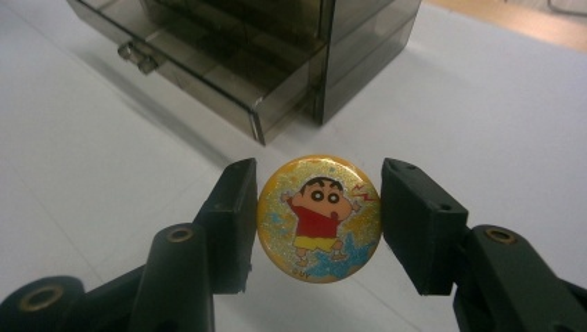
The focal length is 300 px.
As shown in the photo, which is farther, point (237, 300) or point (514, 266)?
point (237, 300)

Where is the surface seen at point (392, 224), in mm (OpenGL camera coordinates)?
(28, -17, -86)

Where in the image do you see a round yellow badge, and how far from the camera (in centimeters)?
[319,219], 8.5 centimeters

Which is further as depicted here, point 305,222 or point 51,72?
point 51,72

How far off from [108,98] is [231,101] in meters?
0.158

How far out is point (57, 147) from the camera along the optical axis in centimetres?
22.8

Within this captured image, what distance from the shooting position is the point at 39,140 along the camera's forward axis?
233 mm

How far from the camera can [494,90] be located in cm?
25.1

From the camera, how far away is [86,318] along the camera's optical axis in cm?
5.6

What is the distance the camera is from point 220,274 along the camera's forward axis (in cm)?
7.3

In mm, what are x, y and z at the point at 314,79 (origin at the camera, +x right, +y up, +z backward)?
(14, 55, -191)

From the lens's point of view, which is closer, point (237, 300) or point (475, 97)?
point (237, 300)

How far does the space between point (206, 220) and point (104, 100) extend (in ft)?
0.791

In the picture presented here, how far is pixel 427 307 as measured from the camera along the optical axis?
160mm

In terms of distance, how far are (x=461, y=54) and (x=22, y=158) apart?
0.376m

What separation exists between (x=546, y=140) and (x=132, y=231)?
297 millimetres

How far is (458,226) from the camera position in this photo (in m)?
0.068

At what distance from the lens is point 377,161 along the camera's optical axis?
0.702 ft
